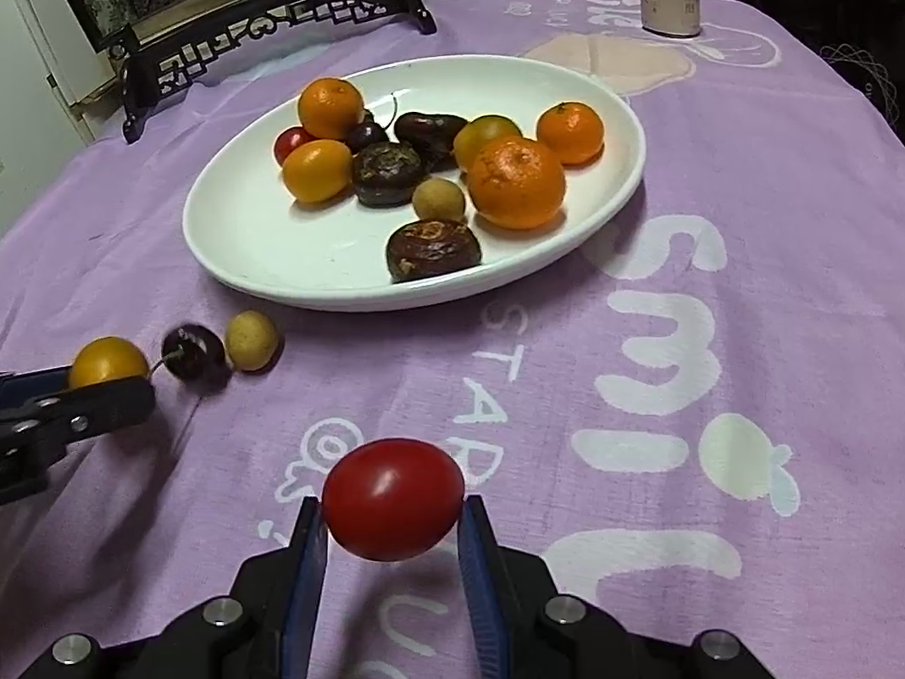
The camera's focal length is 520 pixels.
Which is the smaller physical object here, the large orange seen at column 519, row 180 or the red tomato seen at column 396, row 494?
red tomato

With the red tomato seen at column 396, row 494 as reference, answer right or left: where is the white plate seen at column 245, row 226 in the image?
left

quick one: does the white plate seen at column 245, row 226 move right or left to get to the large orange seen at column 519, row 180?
right

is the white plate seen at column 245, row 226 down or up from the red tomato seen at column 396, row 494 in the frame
up

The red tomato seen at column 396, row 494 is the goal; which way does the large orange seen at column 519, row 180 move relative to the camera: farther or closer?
closer

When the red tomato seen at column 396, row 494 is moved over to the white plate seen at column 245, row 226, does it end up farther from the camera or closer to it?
farther

